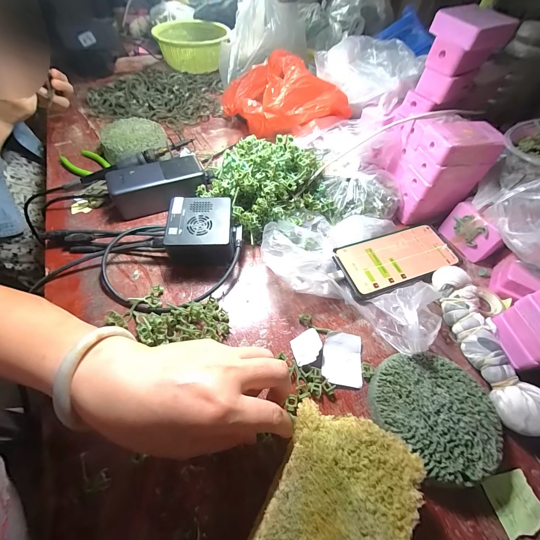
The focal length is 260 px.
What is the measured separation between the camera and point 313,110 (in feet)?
1.242

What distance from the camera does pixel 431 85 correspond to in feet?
1.147

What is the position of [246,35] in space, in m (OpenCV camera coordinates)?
(-0.042, -0.427, 0.468)

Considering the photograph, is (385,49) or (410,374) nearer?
(410,374)

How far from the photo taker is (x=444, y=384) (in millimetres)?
233

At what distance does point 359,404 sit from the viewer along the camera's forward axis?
9.58 inches

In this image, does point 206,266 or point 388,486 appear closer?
point 388,486

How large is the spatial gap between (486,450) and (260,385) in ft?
0.624

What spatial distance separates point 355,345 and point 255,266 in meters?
0.152

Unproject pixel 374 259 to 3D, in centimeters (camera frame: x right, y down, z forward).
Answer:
(13.4, -1.3, 33.1)

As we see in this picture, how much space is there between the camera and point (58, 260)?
0.329m

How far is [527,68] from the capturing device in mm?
492

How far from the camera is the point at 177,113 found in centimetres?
53.7

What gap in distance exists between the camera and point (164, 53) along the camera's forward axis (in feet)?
2.124

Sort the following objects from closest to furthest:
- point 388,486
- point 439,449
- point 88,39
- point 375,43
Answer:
point 388,486 → point 439,449 → point 375,43 → point 88,39

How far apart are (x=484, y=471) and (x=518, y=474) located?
0.048 metres

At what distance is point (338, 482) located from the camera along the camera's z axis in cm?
17.7

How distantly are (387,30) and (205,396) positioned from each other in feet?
2.529

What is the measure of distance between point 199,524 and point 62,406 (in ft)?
0.435

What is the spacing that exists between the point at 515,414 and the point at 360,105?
17.46 inches

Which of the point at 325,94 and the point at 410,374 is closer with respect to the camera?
the point at 410,374

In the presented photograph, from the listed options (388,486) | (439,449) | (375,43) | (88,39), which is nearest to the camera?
(388,486)

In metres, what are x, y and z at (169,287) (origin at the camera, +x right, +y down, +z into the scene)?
(-0.122, 0.022, 0.311)
